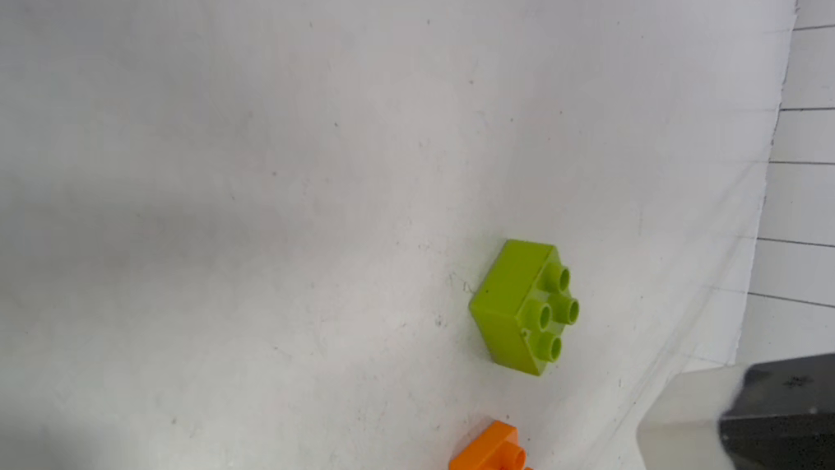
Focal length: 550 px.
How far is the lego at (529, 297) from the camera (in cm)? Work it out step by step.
Actual size: about 4.3 cm
Opposite edges: (499, 363), (553, 247)
Apparent size = sqrt((553 - 499)^2 + (363 - 247)^2) = 128 px
Distance = focal length * actual size / apparent size = 550 * 4.3 / 128 = 18.5 cm
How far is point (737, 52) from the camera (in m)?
0.411
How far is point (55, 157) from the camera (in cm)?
8.9
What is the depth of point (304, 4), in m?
0.120
